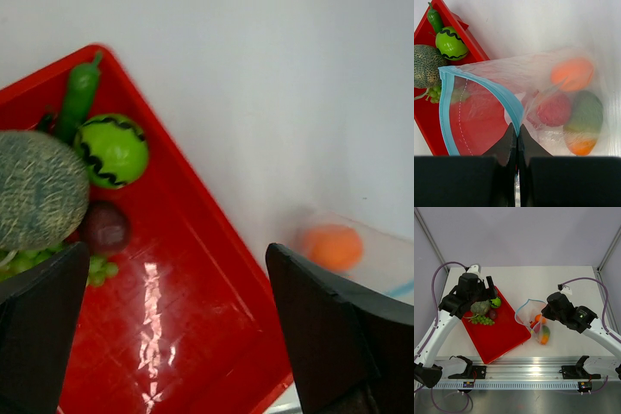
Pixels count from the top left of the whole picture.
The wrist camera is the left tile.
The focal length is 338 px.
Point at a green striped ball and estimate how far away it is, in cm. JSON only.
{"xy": [112, 148], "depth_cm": 33.8}
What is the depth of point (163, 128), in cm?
36.7
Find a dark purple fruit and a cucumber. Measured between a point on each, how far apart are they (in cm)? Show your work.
Dark purple fruit: pixel (105, 226), depth ≈ 35.9 cm
Cucumber: pixel (78, 95), depth ≈ 34.5 cm
Gap across the image ≈ 13.8 cm
Depth gap = 35.9 - 34.5 = 1.4 cm
Straight-line distance = sqrt(gap across the image^2 + depth gap^2) = sqrt(13.8^2 + 1.4^2) = 13.9 cm
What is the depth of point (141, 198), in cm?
42.0
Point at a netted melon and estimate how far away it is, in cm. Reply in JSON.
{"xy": [19, 190], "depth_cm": 26.5}
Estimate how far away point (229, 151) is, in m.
0.460
